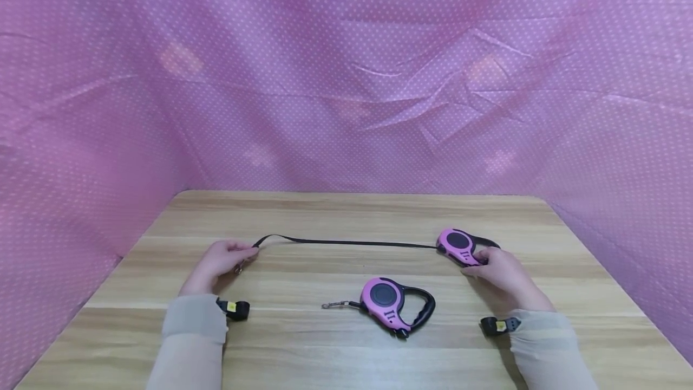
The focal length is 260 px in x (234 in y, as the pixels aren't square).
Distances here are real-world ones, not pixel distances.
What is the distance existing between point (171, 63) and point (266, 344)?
582 millimetres

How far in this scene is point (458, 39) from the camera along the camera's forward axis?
488mm

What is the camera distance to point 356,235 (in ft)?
1.936

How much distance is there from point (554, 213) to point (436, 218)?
1.045ft

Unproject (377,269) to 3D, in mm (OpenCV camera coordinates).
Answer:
(52, 166, 524)

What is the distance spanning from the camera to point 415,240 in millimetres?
580

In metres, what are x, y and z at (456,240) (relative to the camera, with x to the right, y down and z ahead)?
(0.228, 0.107, 0.560)

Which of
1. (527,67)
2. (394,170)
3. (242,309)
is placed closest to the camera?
(242,309)

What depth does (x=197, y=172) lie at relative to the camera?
26.79 inches

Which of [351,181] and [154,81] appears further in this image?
[351,181]

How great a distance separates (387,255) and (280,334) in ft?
0.843

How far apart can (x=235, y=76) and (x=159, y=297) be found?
0.482m

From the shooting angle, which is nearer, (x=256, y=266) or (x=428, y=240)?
(x=256, y=266)

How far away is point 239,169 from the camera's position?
2.224 feet

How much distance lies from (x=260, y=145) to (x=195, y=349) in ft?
1.498

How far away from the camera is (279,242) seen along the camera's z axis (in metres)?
0.575

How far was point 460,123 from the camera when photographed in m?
0.594

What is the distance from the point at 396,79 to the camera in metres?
0.514

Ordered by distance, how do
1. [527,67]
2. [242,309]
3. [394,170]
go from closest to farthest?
[242,309] < [527,67] < [394,170]

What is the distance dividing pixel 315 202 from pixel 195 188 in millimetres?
337

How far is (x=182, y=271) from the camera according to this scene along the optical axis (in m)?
0.531

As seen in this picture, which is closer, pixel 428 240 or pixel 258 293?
pixel 258 293

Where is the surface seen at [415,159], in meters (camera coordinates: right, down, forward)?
(0.161, -0.099, 0.657)
